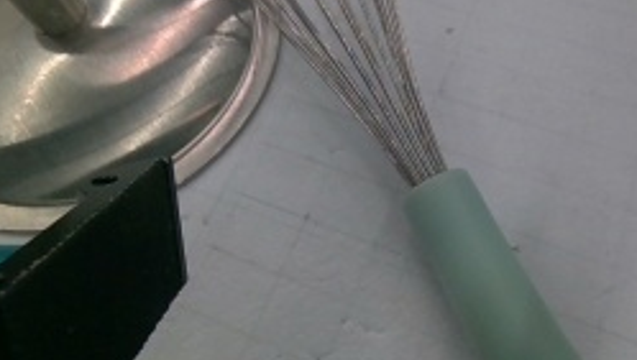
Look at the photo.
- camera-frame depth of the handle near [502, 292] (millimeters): 142
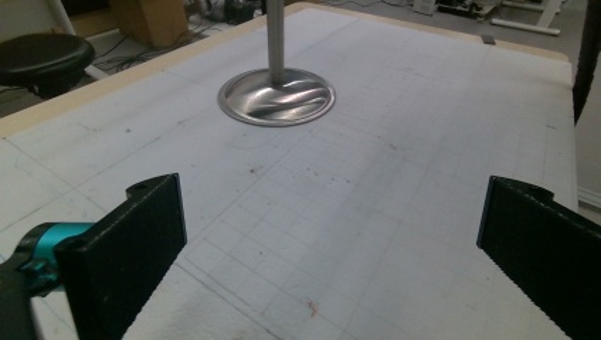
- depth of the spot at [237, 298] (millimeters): 199
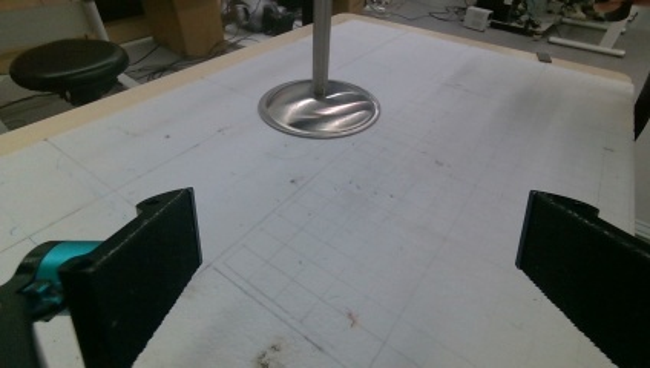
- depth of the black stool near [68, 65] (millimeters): 964
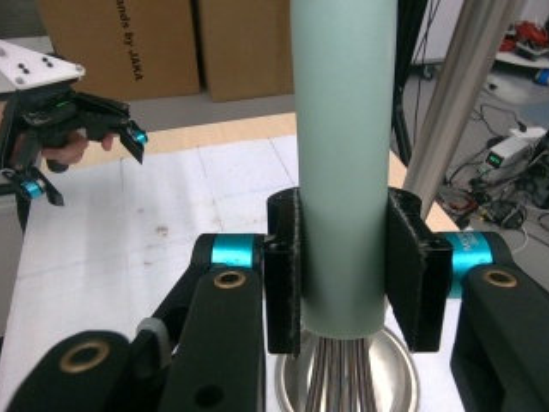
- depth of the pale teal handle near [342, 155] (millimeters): 80
